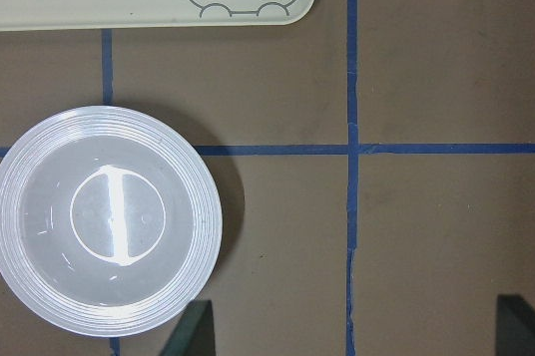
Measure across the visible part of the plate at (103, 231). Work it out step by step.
Real size ≈ 22.5 cm
Opposite edges: (108, 107), (108, 336)
Apparent size = 336 - 107 = 229 px
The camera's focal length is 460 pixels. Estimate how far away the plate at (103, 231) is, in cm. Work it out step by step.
Distance = focal length * real size / apparent size = 460 * 22.5 / 229 = 45.2 cm
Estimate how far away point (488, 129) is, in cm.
47.2
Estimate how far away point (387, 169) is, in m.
0.47
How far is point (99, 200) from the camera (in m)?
0.47
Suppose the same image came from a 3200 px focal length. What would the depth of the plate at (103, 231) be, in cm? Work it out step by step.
Distance = focal length * real size / apparent size = 3200 * 22.5 / 229 = 314.4 cm
